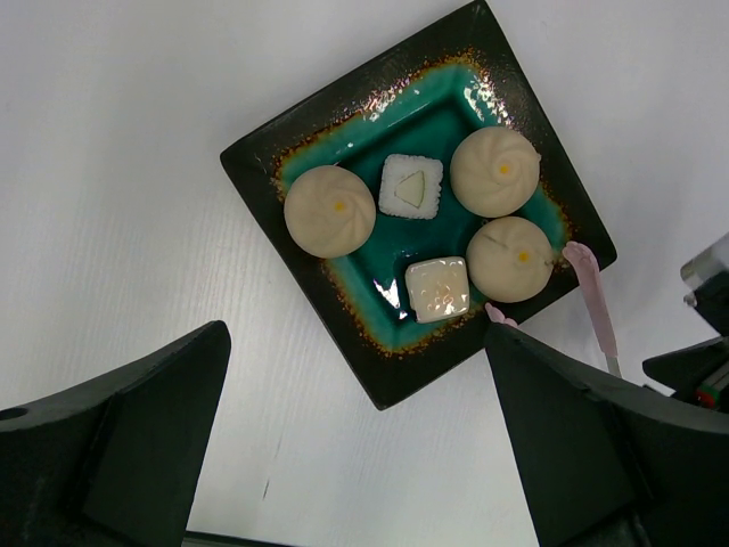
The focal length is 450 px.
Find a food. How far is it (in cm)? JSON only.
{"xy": [330, 211], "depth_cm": 26.8}
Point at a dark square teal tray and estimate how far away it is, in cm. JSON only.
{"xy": [449, 82], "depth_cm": 30.3}
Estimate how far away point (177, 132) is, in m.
0.296
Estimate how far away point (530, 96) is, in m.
0.300
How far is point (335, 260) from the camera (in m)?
0.305
